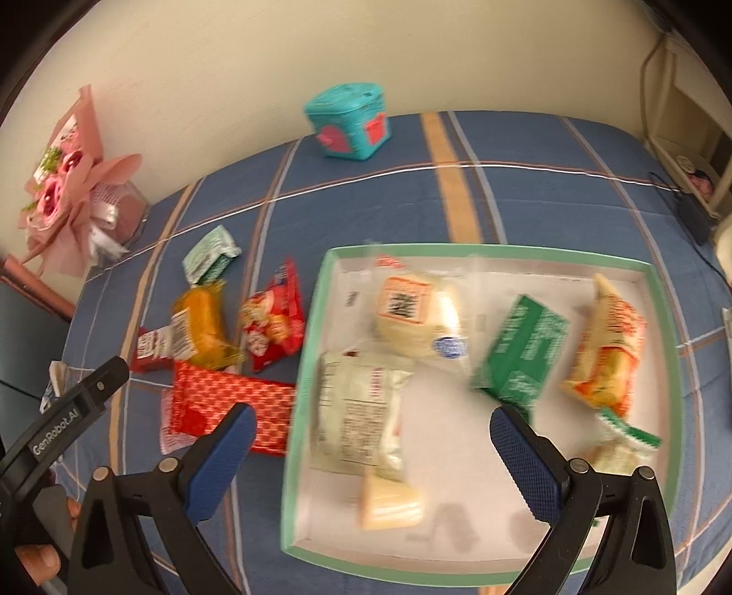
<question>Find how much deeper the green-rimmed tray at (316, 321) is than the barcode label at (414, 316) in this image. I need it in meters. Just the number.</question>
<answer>0.042</answer>
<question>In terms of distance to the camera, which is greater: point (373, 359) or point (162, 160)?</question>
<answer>point (162, 160)</answer>
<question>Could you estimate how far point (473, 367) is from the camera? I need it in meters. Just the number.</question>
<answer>0.167</answer>
